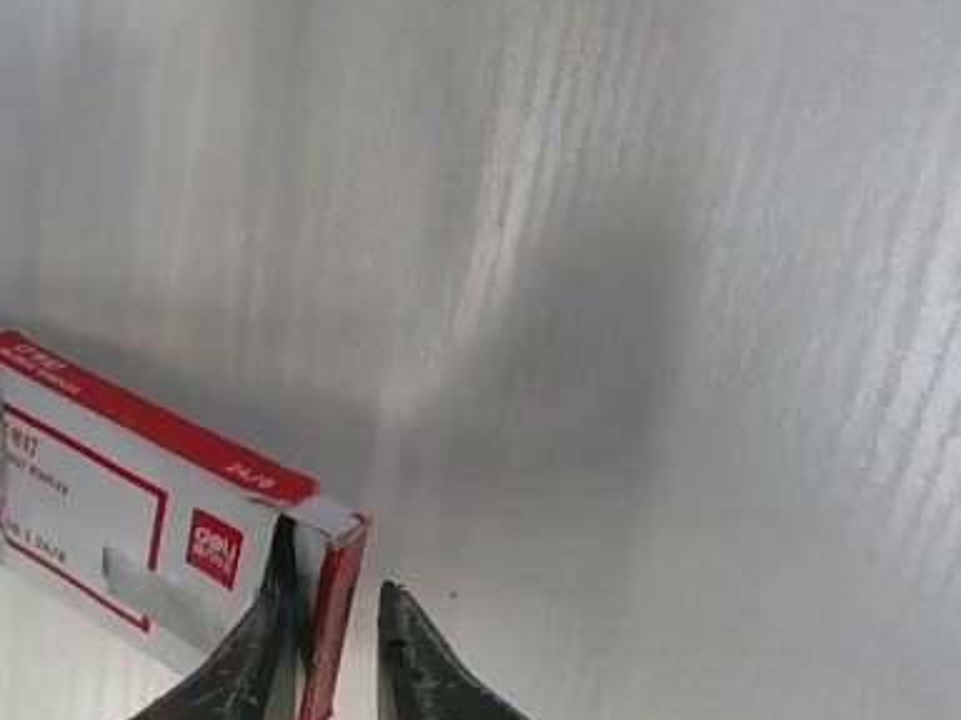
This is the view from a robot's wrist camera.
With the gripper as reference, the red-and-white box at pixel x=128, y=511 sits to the left.
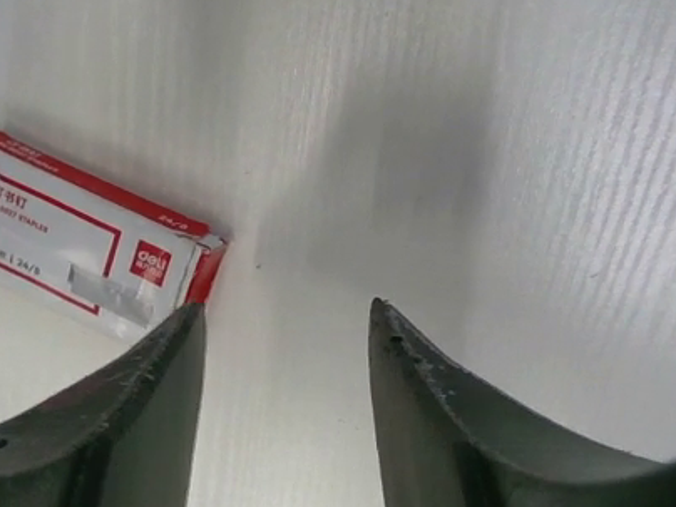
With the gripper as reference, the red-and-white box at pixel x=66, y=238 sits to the left.
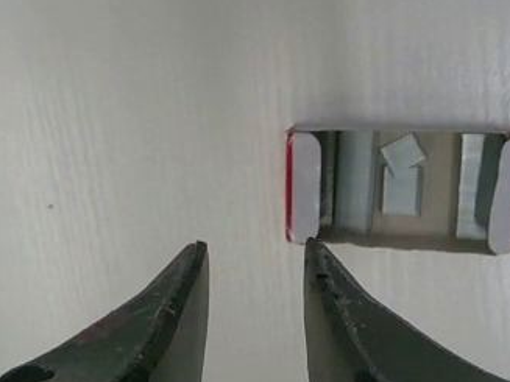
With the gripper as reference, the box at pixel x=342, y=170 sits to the right.
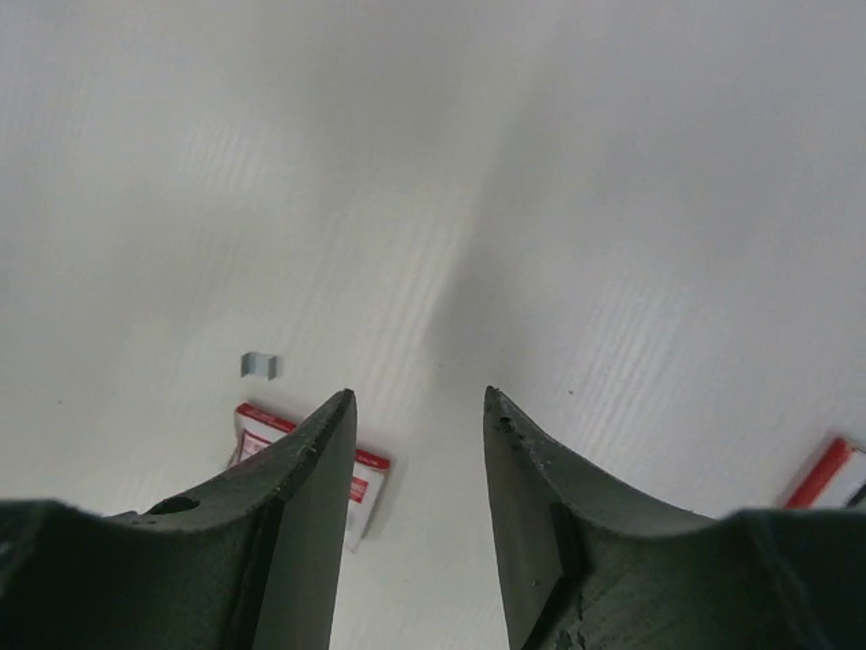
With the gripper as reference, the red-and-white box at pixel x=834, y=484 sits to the right.
